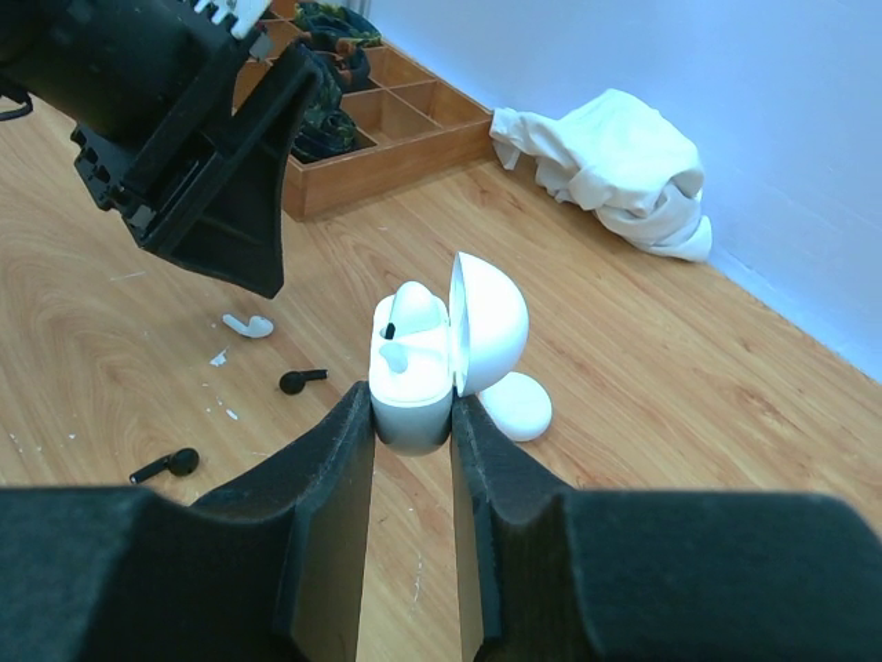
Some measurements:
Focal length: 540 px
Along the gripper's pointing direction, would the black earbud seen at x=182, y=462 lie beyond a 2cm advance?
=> yes
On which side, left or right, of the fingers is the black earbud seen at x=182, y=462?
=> left
